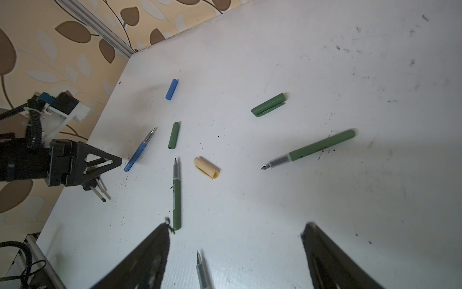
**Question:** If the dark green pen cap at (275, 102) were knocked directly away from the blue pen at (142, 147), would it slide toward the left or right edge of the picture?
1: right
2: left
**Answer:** 1

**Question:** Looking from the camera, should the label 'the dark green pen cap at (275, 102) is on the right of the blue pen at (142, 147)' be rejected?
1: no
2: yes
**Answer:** 1

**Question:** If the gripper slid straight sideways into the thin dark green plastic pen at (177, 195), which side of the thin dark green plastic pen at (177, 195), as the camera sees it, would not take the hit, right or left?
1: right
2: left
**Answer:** 2

